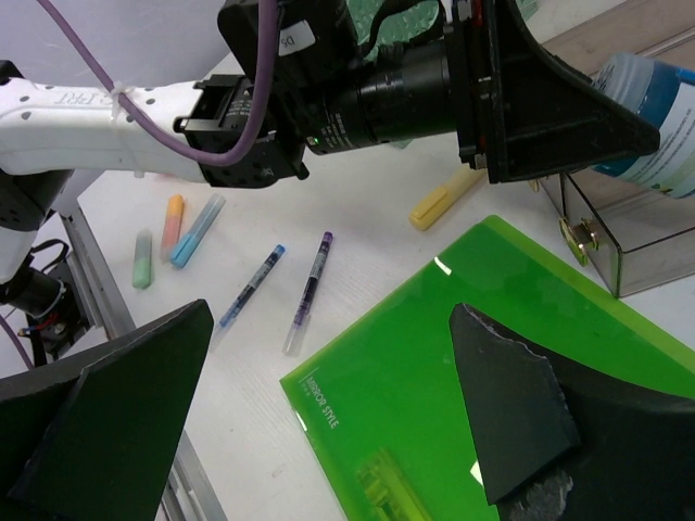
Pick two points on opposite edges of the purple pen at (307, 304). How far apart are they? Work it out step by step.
Actual size ≈ 13.8 cm
Edges: (289, 355), (332, 234)
Size in pixels = √((332 - 289)² + (355 - 234)²) = 128 px
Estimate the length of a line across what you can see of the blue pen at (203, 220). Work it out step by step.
Actual size ≈ 11.8 cm
Edges: (174, 264), (220, 196)
Size in pixels = √((220 - 174)² + (264 - 196)²) = 82 px
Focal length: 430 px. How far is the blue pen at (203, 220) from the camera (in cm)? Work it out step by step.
Distance from the camera = focal length × actual size / size in pixels = 430 × 11.8 / 82 = 61.9 cm
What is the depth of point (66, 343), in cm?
59.5
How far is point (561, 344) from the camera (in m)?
0.304
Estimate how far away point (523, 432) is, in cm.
9.1
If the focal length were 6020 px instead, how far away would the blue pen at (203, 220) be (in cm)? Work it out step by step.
Distance from the camera = focal length × actual size / size in pixels = 6020 × 11.8 / 82 = 866.3 cm
